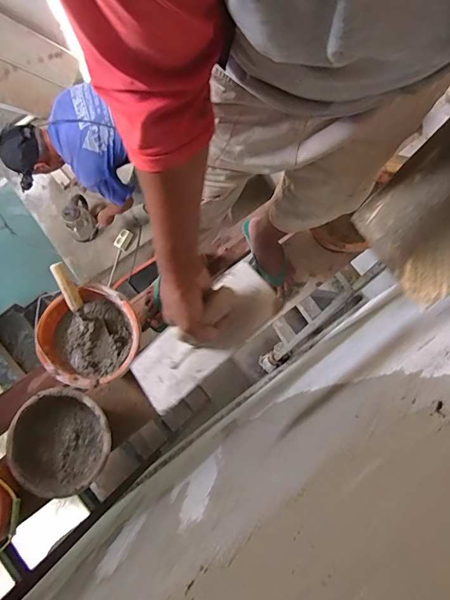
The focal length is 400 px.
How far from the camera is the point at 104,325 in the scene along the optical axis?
107.3 cm

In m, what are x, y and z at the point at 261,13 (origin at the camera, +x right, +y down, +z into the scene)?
(0.021, -0.168, 0.237)

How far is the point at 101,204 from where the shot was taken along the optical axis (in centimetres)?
223.7

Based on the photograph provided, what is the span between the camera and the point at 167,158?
1.407 feet

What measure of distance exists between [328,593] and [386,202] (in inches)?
23.22

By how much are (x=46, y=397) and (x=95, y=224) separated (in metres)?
1.347

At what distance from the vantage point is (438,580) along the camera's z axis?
194 mm

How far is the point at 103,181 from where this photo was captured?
1619 millimetres

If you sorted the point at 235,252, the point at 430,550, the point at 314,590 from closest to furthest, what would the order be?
the point at 430,550 → the point at 314,590 → the point at 235,252

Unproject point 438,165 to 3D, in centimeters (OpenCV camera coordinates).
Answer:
(32.9, -20.7, 62.1)

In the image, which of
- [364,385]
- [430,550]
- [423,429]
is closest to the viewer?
[430,550]

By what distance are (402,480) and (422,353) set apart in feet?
1.018

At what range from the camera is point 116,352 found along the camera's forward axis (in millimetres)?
1056

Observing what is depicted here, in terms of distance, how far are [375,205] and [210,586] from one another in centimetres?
60.3

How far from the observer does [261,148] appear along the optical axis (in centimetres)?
57.9

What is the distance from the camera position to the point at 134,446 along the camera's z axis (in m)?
1.756

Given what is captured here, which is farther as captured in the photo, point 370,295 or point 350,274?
point 370,295

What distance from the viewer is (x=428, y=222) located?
60.8 centimetres

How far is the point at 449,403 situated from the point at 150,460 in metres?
1.659

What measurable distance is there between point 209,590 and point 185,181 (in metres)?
0.416

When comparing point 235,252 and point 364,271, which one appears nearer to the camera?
point 235,252

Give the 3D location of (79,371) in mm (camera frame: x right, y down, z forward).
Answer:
(-371, 183, 1030)

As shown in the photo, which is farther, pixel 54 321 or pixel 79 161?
pixel 79 161
